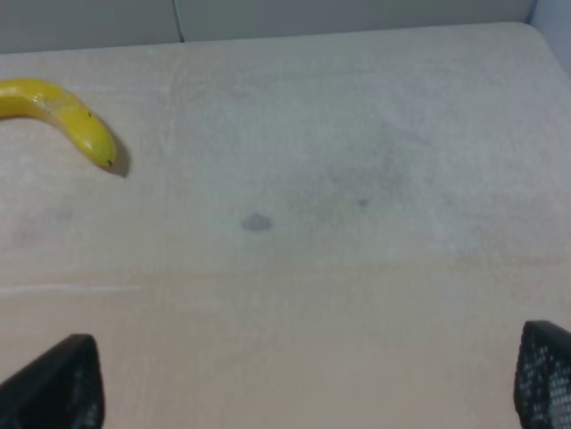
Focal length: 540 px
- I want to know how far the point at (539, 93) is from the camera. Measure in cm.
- Maybe 56.5 centimeters.
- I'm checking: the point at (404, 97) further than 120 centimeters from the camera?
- No
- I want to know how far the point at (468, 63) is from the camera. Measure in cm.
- Approximately 60.9 centimeters.
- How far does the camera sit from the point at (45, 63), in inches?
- That's 25.6 inches.
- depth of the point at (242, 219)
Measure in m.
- Roughly 0.465 meters from the viewpoint.
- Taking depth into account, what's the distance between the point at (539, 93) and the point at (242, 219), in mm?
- Close to 344 millimeters.
